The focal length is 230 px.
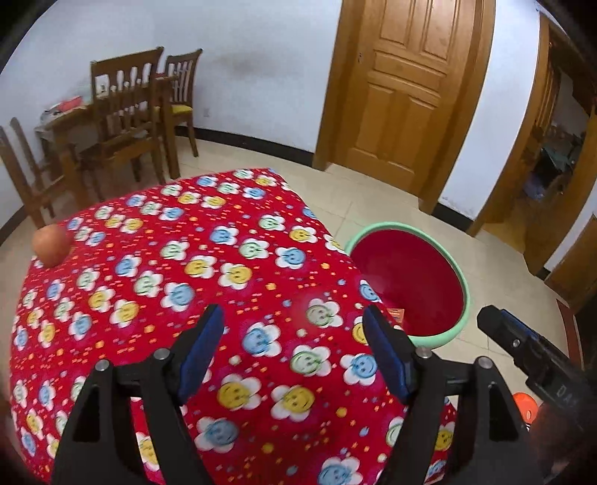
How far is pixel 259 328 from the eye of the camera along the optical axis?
8.49 inches

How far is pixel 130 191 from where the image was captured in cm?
128.8

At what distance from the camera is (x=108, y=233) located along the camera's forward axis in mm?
281

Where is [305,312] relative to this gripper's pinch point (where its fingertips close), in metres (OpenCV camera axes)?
(0.011, 0.036, 0.108)

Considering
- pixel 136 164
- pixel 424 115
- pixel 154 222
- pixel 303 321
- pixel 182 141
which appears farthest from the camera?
pixel 182 141

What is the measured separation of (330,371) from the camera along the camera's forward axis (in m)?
0.194

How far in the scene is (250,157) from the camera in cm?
175.8

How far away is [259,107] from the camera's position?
157.5cm

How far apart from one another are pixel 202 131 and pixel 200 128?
0.040 meters

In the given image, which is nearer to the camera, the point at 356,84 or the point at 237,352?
the point at 237,352

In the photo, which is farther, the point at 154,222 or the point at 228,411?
the point at 154,222

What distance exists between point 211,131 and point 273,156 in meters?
0.711

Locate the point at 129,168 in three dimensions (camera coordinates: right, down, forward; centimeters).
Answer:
(-141.9, -66.6, 149.2)

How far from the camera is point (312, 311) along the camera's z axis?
0.241 meters

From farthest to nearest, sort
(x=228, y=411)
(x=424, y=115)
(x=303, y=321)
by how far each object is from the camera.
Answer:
1. (x=424, y=115)
2. (x=303, y=321)
3. (x=228, y=411)

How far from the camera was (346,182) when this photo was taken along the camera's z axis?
1632 mm

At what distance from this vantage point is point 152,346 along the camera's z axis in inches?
7.20

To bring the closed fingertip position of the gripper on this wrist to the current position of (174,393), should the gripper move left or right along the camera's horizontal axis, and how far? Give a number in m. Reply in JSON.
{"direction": "left", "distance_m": 0.038}

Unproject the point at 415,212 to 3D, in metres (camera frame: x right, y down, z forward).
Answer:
(0.860, -0.246, 1.486)

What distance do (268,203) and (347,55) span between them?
4.833 feet

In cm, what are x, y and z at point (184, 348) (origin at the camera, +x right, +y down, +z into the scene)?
(-4.2, 3.8, 7.3)

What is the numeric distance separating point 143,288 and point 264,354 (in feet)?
0.541

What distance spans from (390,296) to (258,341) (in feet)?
1.407

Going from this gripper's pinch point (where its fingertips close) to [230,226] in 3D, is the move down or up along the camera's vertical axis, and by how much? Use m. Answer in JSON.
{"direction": "up", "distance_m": 0.064}

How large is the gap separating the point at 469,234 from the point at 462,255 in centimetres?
34.0

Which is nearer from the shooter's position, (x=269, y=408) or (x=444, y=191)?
(x=269, y=408)

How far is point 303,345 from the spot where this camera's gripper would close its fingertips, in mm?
103
